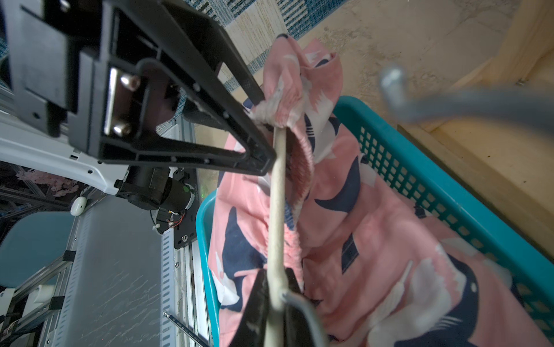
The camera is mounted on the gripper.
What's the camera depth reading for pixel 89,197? Depth: 69.4 centimeters.
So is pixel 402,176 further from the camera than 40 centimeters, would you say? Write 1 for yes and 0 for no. 0
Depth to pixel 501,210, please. Around 18.0 centimeters.
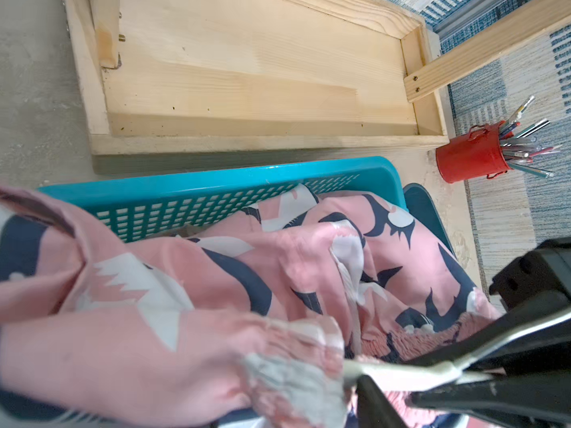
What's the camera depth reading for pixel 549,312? Depth: 12.2 centimeters.
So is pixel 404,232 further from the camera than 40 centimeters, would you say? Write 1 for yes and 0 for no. 0
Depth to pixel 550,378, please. Around 11.3 centimeters.
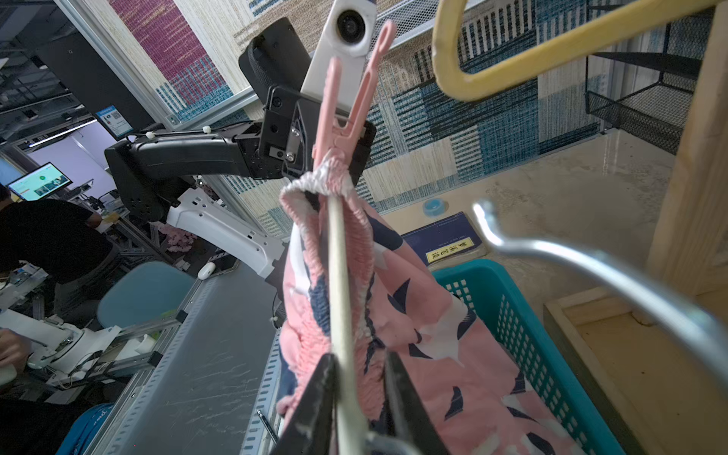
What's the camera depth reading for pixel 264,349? Depth: 56.6 centimeters.
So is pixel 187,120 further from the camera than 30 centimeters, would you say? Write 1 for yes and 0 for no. 1
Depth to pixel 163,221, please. Around 44.1 centimeters.
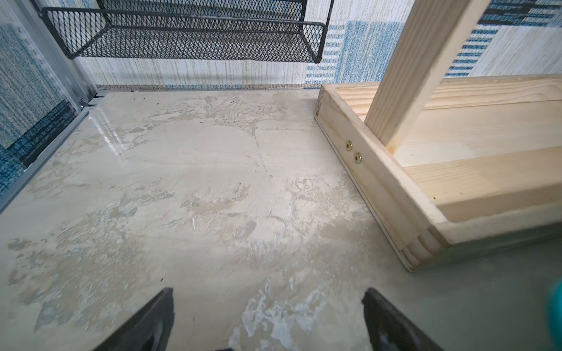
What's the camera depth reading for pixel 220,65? Depth: 38.0 centimeters.
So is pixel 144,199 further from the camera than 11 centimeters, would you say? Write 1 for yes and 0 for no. 1
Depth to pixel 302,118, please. Around 30.2 centimeters.
